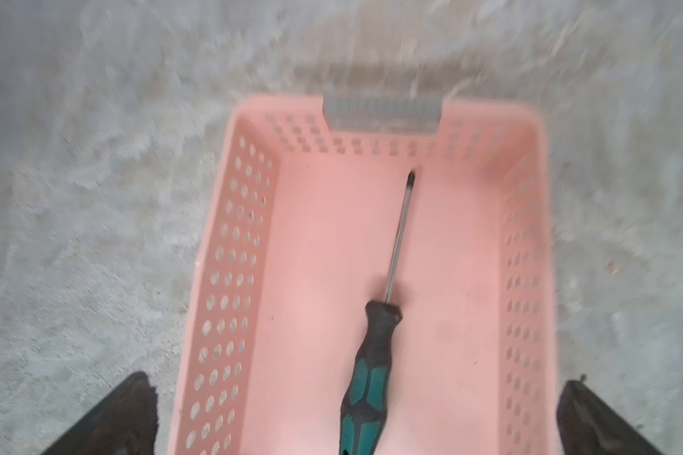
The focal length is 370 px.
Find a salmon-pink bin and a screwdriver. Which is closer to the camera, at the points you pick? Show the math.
Salmon-pink bin: at (317, 159), depth ≈ 32.6 cm
Screwdriver: at (364, 412), depth ≈ 25.6 cm
Compare the depths: 25.6 < 32.6
Closer to the camera: screwdriver
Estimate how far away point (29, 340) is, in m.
0.315
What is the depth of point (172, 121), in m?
0.353
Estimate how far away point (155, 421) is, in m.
0.090
